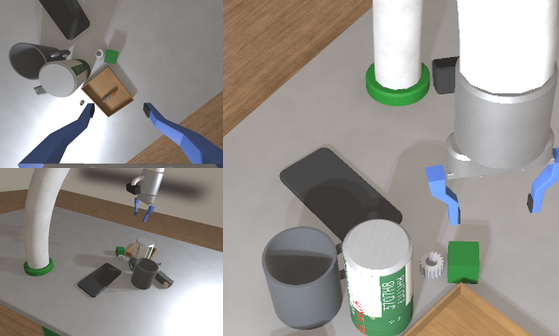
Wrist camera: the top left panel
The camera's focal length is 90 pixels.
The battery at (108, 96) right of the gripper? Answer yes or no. no
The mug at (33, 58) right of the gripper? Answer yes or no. no
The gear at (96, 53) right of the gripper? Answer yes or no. no
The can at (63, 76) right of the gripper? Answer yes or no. no
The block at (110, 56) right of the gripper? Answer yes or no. no
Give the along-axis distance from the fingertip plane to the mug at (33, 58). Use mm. approximately 137 mm
